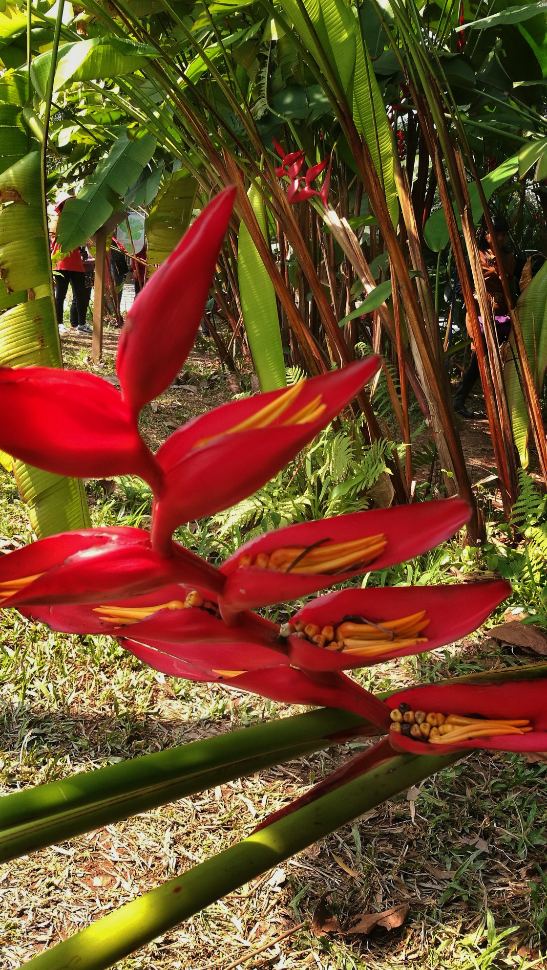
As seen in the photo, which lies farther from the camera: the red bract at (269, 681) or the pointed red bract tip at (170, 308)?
The red bract is farther.
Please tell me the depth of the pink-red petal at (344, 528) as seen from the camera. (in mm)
Estimated at 406 millimeters.
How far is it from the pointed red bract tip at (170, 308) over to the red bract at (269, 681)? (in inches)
Estimated: 8.3 inches.
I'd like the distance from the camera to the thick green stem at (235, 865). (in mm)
Around 406 millimeters.
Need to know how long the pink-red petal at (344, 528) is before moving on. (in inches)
Probably 4.3 inches.
